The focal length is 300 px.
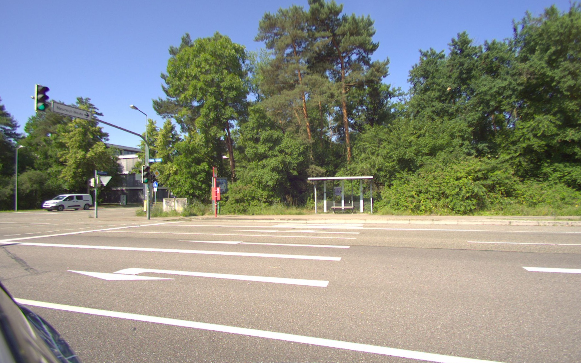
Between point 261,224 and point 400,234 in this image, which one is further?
point 261,224

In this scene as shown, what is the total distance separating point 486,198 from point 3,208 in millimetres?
48890

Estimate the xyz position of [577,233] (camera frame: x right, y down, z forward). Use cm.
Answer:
(891, 158, 922)

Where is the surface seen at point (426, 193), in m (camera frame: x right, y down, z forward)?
(8.69, 0.80, 18.69)

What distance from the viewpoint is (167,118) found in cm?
3244

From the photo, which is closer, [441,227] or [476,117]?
[441,227]

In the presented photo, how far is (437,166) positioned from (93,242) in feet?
64.6

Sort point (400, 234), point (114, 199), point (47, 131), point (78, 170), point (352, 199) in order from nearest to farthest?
point (400, 234) → point (352, 199) → point (78, 170) → point (47, 131) → point (114, 199)

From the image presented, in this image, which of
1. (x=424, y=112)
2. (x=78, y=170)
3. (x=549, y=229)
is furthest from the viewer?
(x=78, y=170)

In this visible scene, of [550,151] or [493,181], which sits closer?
[493,181]

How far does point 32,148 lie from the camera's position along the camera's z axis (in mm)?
54800

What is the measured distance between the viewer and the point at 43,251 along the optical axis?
7.48 m

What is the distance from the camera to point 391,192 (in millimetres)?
21090

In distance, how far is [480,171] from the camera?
17.5m

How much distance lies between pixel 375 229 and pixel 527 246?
4.97 m

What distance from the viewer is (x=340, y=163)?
28.0 m

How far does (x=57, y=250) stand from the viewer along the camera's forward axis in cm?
761

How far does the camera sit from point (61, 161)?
126 feet

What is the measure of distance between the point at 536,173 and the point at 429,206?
1165 cm

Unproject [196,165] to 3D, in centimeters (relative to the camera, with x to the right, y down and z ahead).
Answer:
(-812, -135, 2751)

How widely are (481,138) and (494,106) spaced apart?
18.8 feet

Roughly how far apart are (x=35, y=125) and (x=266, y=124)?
47.8 meters

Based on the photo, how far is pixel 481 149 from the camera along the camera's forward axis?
2561 cm
